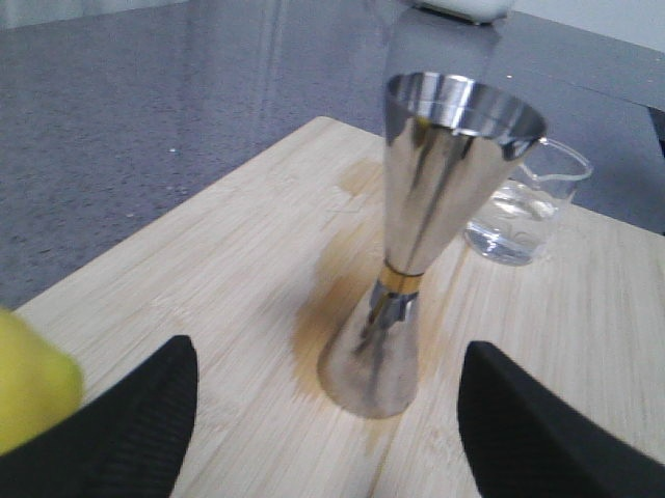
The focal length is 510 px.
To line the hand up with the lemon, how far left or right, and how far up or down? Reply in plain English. Correction is 68 mm left and 3 mm down.
